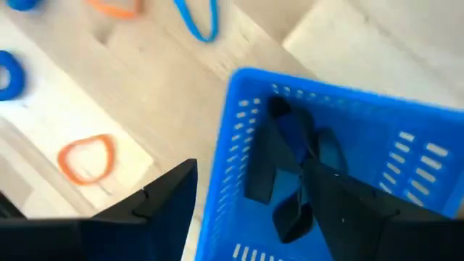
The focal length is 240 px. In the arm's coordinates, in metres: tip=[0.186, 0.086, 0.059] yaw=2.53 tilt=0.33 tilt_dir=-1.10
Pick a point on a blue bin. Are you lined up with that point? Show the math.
Blue bin: pixel (400, 136)
Spot straight below the gripper: (269, 143)
Gap right in the picture ≈ 0.079 m
Gap up in the picture ≈ 0.007 m
Picture right, in the arm's axes = (cos(yaw), sin(yaw)) = (cos(2.53), sin(2.53)) = (-0.819, 0.574)
Picture up, in the arm's axes = (-sin(yaw), cos(yaw)) = (-0.574, -0.819)
Move = gap right × picture right + gap up × picture up = 0.079 × (-0.819, 0.574) + 0.007 × (-0.574, -0.819) = (-0.069, 0.040) m
New position = tip + move = (0.186, 0.086) + (-0.069, 0.040) = (0.117, 0.126) m
Distance to move = √((-0.069)² + 0.040²) = 0.080 m
Lined up (within 0.02 m)? 0.080 ≥ 0.02, so no
